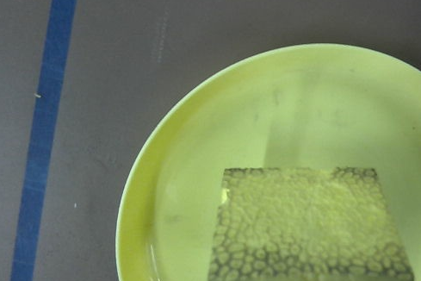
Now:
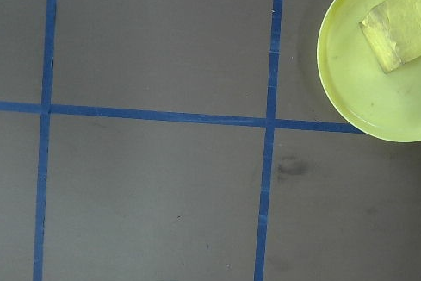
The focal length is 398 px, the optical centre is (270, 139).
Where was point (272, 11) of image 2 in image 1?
[37, 95]
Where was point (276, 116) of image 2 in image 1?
out of view
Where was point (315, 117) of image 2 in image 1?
out of view
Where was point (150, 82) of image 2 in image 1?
out of view
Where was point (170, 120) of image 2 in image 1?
out of view
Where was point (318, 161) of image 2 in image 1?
out of view
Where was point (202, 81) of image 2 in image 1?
out of view
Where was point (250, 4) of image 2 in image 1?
out of view
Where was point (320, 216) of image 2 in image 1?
out of view
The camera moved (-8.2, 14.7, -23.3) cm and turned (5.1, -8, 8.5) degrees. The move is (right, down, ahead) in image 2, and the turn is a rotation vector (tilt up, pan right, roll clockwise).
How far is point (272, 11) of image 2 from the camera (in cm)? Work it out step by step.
In image 1: (37, 95)
Lens distortion: small
With the camera's turn undone = (37, 95) rotated by (-5.1, 8, -8.5) degrees = (106, 161)
Disparity in x = 106 - 272 = -166 px
Pixels from centre = 106 - 270 = -164 px
Depth = (focal length · move right - pixels from centre · move ahead) / disparity = (398 · (-8.2) - (-164) · (-23.3)) / (-166) = (-3263.6 - 3821.2) / (-166) = -7084.8 / (-166) = 42.7 cm
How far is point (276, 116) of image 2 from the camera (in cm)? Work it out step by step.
In image 1: out of view, so can't triangulate
Depth ≈ 43.1 cm
